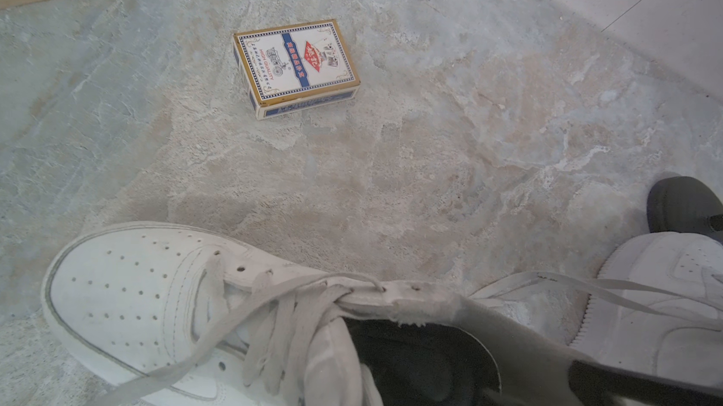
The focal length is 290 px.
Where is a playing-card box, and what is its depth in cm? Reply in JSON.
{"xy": [296, 69], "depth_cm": 22.1}
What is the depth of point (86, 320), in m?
0.14
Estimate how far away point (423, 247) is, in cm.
23.6
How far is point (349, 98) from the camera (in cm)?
24.5
